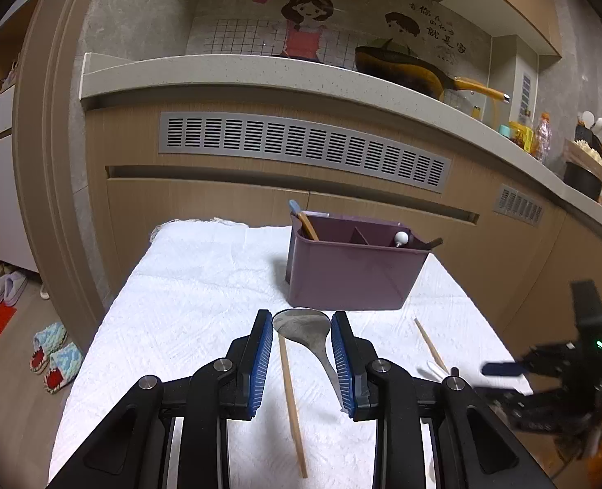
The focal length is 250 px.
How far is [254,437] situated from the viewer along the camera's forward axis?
0.17m

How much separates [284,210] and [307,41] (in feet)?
2.57

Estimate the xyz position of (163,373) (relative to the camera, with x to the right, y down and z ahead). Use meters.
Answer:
(-0.142, 0.132, 0.208)

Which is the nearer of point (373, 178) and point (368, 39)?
point (373, 178)

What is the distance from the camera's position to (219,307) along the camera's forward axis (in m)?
0.31

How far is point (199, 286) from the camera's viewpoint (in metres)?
0.33

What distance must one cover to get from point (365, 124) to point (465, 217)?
0.36m

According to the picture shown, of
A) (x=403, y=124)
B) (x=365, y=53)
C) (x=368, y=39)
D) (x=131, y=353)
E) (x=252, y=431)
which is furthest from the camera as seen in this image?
(x=368, y=39)

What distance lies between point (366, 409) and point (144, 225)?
567 millimetres

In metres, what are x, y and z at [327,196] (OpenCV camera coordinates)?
(0.052, -0.096, 0.492)

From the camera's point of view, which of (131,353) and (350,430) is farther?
(131,353)

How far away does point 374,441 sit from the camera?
0.18 meters

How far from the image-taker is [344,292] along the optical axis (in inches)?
12.81

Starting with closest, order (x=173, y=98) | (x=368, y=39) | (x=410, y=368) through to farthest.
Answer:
(x=410, y=368)
(x=173, y=98)
(x=368, y=39)

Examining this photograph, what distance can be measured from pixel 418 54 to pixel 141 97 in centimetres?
107.9

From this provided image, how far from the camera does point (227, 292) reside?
33.5 cm

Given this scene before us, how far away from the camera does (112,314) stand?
0.825 ft

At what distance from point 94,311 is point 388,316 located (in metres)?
0.67

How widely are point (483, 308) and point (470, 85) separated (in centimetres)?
76.1

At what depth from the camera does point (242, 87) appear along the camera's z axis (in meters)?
0.37

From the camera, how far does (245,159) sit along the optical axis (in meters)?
0.44

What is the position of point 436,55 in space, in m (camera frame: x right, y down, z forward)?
(0.609, -0.858, 0.778)

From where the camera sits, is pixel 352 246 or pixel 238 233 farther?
pixel 238 233
